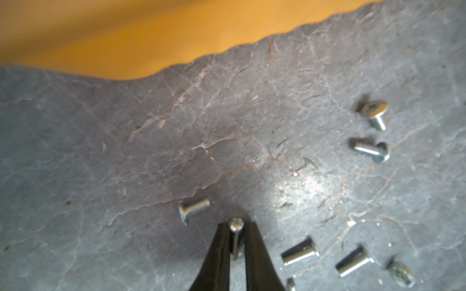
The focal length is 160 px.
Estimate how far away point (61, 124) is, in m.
0.083
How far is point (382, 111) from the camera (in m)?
0.080
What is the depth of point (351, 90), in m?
0.089
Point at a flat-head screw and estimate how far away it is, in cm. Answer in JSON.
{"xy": [363, 258], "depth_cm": 10.0}
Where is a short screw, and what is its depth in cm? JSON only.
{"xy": [379, 152], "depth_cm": 8.7}
